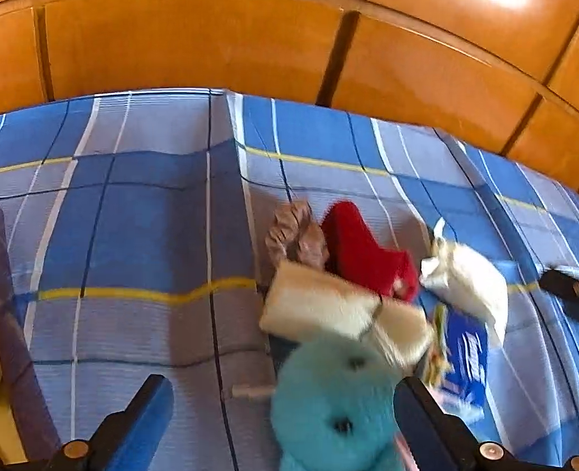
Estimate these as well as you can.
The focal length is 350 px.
Q: Where along the depth axis is the teal plush toy near x=333, y=424, counting from the camera in cm?
A: 13.2 cm.
Q: Depth-wise, the spot at pixel x=295, y=1 or the white packet near x=471, y=284: which comes first?
A: The white packet near x=471, y=284.
Q: How far away from the viewer does the cream roll near x=330, y=306 sit in cm?
A: 19.1 cm.
Q: Check if the blue Tempo tissue pack near x=465, y=359 is closer to camera than the blue plaid bedsheet near x=151, y=241. Yes or no?
A: Yes.
Q: Checking: how far is the brownish scrunchie near x=294, y=233 from the white packet near x=471, y=284 in cm?
A: 15.2 cm.
Q: How far from the blue Tempo tissue pack near x=465, y=359 is the cream roll near x=330, y=306 in cm?
A: 10.4 cm.
Q: What is the depth separation between the spot at pixel x=357, y=143 and the spot at pixel x=564, y=181, the farther of the two in cm?
A: 25.4 cm.
Q: How far does the red sock near x=367, y=250 lie from the point of view of this shot in cm?
A: 22.2 cm.
